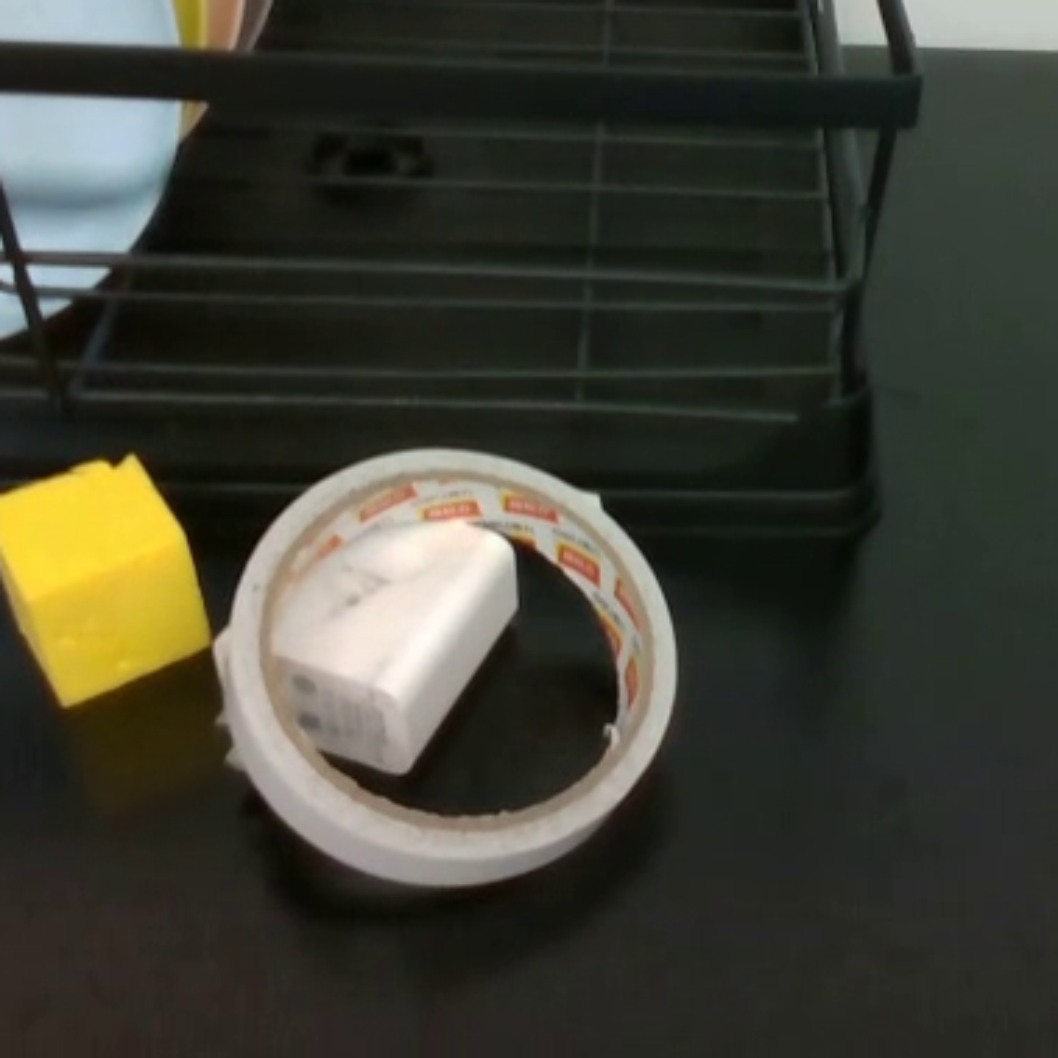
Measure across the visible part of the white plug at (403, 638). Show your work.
Real size ≈ 4.3 cm
Edge pixels: (306, 573), (468, 681)
Size in the image = √((468 - 306)² + (681 - 573)²) = 195 px
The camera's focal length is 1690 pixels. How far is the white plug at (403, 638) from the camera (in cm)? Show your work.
Depth = focal length × real size / size in the image = 1690 × 4.3 / 195 = 37.3 cm
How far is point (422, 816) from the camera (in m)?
0.337
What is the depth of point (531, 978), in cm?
34.4
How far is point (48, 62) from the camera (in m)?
0.351
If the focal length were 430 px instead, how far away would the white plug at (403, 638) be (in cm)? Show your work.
Depth = focal length × real size / size in the image = 430 × 4.3 / 195 = 9.5 cm
